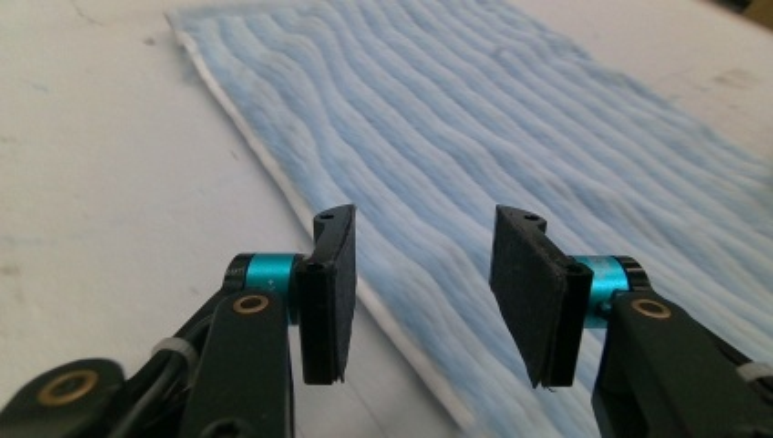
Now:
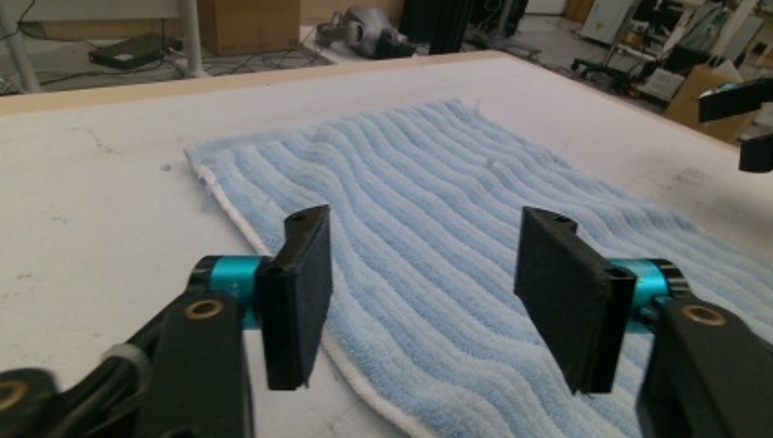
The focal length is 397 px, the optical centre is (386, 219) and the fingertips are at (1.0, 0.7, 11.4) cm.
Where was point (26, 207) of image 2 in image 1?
[8, 74]
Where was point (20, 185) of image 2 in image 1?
[2, 52]
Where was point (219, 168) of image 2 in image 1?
[202, 38]
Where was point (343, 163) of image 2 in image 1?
[333, 40]
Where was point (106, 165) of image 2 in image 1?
[87, 35]
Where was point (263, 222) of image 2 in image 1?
[238, 91]
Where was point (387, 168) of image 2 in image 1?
[383, 49]
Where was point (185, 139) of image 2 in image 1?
[168, 7]
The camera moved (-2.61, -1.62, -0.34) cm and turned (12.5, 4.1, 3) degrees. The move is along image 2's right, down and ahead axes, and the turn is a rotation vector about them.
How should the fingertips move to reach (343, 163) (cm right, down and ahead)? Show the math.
In image 1: (333, 40)
Lens distortion: small
Corrected for the turn = (333, 40) rotated by (-12.5, -4.1, -3) degrees = (302, 138)
Parallax in x = 302 - 343 = -41 px
Pixels from centre = 302 - 386 = -84 px
Depth = (focal length × move right - pixels from centre × move ahead) / parallax = (397 × (-2.61) - (-84) × (-0.34)) / (-41) = (-1036.17 - 28.56) / (-41) = -1064.73 / (-41) = 26.0 cm
Right of the camera = (x - centre x) × depth / focal length = (343 - 386) × 26.0 / 397 = -2.8 cm
Down from the camera = (y - centre y) × depth / focal length = (163 - 219) × 26.0 / 397 = -3.7 cm
From the fingertips = (right, down, depth) - fingertips = (-2.8, -3.7, 26.0) - (1.0, 0.7, 11.4) = (-3.8, -4.4, 14.6) cm
Would closing now pinch that exact spot? no
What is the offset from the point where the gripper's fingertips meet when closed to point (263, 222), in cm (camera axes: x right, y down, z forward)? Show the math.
In image 1: (238, 91)
Lens distortion: small
Corrected for the turn = (238, 91) rotated by (-12.5, -4.1, -3) degrees = (208, 188)
Parallax in x = 208 - 263 = -55 px
Pixels from centre = 208 - 386 = -178 px
Depth = (focal length × move right - pixels from centre × move ahead) / parallax = (397 × (-2.61) - (-178) × (-0.34)) / (-55) = (-1036.17 - 60.52) / (-55) = -1096.69 / (-55) = 19.9 cm
Right of the camera = (x - centre x) × depth / focal length = (263 - 386) × 19.9 / 397 = -6.2 cm
Down from the camera = (y - centre y) × depth / focal length = (222 - 219) × 19.9 / 397 = 0.2 cm
From the fingertips = (right, down, depth) - fingertips = (-6.2, 0.2, 19.9) - (1.0, 0.7, 11.4) = (-7.2, -0.5, 8.5) cm
Would closing now pinch that exact spot? no
